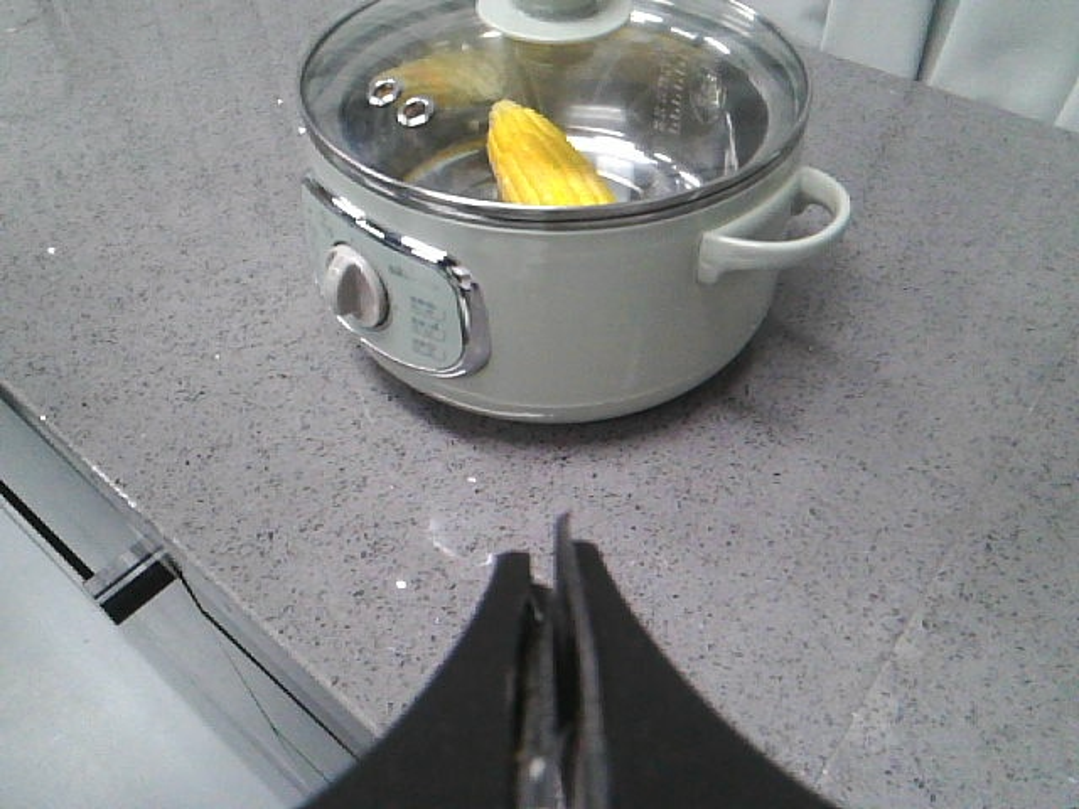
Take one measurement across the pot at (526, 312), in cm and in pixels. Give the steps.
Physical size ≈ 24.1 cm
Opposite edges: (304, 210), (848, 210)
Size in pixels = 848 - 304 = 544 px
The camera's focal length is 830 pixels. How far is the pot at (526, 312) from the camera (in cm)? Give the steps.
Depth = focal length * physical size / size in pixels = 830 * 24.1 / 544 = 36.8 cm
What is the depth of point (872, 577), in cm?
36.6
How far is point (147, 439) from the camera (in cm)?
42.2
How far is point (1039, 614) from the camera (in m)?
0.354
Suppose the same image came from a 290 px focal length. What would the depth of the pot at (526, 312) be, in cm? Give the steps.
Depth = focal length * physical size / size in pixels = 290 * 24.1 / 544 = 12.8 cm
